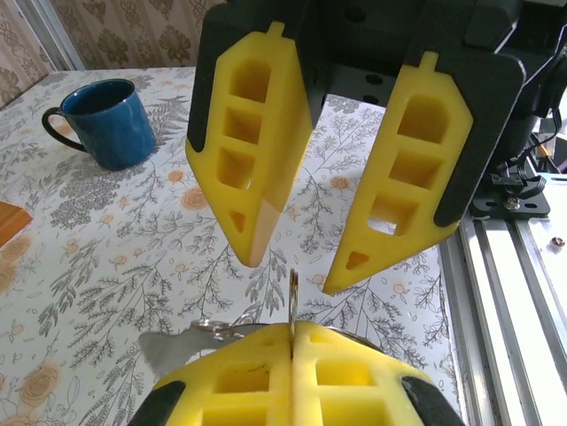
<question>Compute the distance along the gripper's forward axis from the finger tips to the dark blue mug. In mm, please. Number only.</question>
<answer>327</answer>
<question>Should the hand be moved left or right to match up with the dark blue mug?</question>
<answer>left</answer>
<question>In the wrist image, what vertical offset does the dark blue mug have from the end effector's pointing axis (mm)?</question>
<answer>up by 5</answer>
